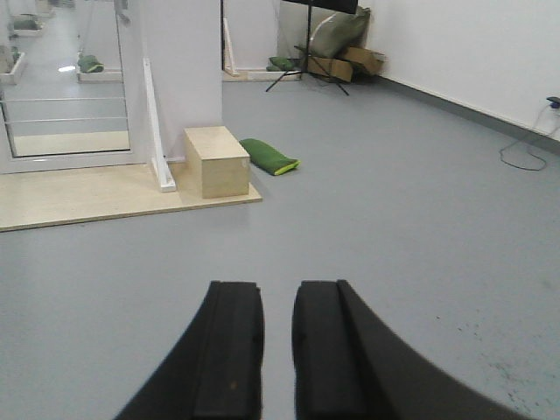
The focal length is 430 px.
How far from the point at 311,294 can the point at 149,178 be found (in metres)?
2.251

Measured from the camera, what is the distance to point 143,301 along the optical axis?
1.448 m

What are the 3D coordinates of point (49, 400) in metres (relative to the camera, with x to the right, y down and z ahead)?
(-0.573, 0.519, 1.104)

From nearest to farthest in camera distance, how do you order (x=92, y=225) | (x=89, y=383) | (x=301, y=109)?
(x=89, y=383) → (x=92, y=225) → (x=301, y=109)

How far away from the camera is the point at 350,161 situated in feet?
8.918

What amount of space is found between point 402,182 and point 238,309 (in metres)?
2.462

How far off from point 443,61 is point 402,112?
61.3 cm

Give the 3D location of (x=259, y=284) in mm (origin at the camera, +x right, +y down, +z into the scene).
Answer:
(-63, 321, 1541)

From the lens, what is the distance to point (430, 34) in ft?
13.136

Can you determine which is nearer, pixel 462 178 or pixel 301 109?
pixel 462 178

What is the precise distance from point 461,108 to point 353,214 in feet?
7.360

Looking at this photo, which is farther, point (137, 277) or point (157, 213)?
point (157, 213)

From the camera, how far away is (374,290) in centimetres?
157.1

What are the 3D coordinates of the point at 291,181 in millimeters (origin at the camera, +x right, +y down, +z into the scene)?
(80, -73, 2394)

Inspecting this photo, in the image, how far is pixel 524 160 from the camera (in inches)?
114.70

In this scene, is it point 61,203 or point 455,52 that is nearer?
point 61,203

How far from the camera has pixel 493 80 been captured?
345.7 cm

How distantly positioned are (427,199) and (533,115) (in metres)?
1.518

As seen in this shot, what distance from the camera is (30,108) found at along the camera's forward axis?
7.098 ft

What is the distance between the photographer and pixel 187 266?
163.5 cm

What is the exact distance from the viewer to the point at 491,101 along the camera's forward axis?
3.498m

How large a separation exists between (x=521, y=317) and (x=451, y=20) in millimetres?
3054

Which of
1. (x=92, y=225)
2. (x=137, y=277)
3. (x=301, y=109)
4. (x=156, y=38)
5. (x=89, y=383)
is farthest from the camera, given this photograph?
(x=301, y=109)
